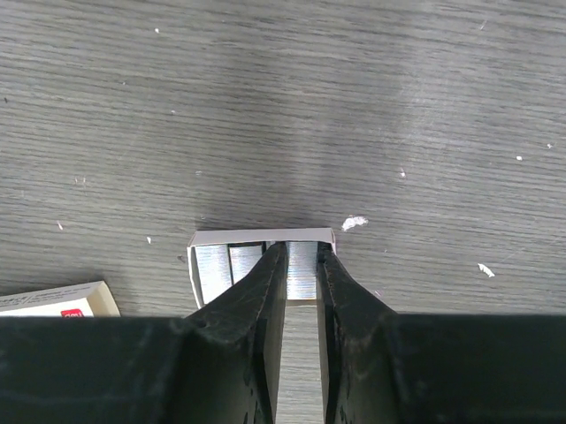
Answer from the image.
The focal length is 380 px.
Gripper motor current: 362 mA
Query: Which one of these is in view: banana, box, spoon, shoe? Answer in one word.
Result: Box
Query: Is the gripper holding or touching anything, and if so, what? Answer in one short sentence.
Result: Its fingertips are at a small white container with silvery-grey blocks inside, but it's not clear whether they are gripping it.
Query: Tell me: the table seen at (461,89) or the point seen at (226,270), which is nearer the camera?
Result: table
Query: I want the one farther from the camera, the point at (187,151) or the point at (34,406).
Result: point at (187,151)
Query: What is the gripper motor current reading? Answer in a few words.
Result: 362 mA
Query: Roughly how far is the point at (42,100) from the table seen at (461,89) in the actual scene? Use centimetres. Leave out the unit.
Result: 15
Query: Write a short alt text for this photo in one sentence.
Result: Black gripper fingers reach over a small white container with silvery-grey blocks inside, on a grey wood-grain surface.
